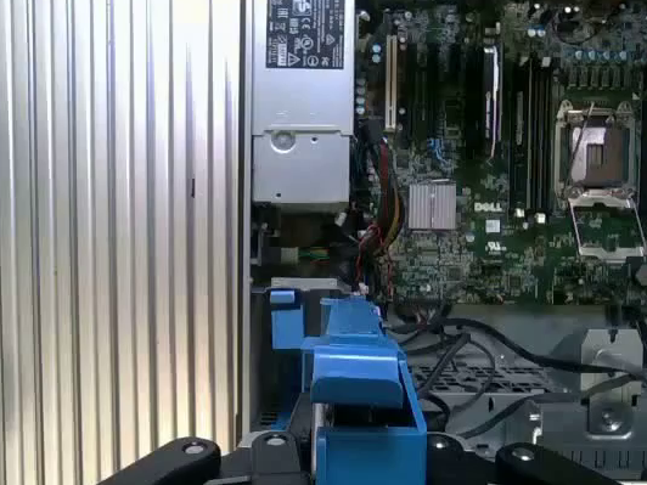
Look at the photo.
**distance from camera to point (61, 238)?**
462 millimeters.

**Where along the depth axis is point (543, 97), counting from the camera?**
457 millimeters.

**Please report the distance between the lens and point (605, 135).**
465 millimeters.

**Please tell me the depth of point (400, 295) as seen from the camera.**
460 millimeters.

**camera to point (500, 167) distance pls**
463 millimeters.

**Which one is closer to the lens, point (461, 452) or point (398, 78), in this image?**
Point (461, 452).

